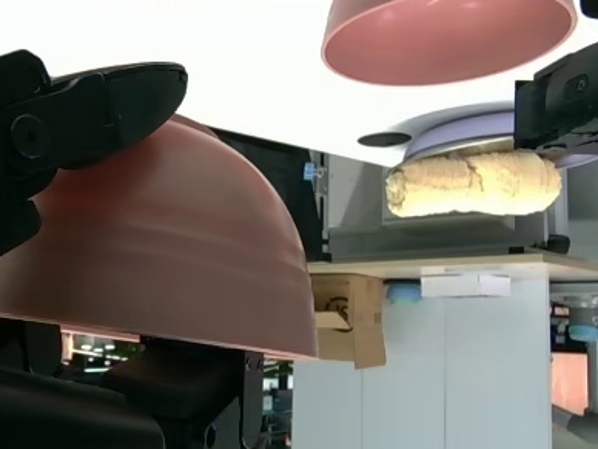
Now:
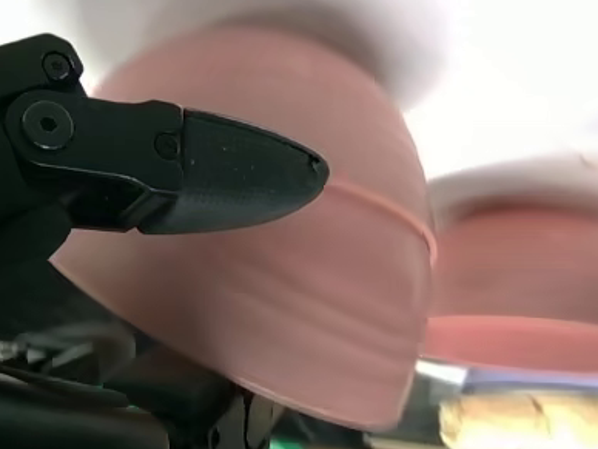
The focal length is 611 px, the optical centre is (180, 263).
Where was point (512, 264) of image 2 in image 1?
out of view
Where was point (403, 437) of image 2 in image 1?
[359, 259]
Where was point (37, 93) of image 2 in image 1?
on the gripper
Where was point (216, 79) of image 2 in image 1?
out of view
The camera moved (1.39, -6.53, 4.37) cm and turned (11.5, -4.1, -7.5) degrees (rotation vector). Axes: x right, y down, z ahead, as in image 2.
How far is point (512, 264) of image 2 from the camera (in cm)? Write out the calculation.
Same point in image 1: out of view, so can't triangulate
Depth ≈ 23.2 cm
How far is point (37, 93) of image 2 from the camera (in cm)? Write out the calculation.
Same point in image 1: it moves with the camera, so can't triangulate
Depth ≈ 8.1 cm
